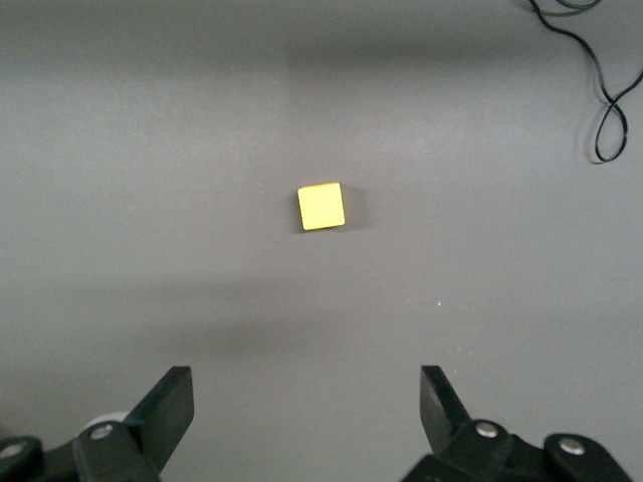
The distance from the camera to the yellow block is 0.467 metres.
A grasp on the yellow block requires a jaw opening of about 0.051 metres.
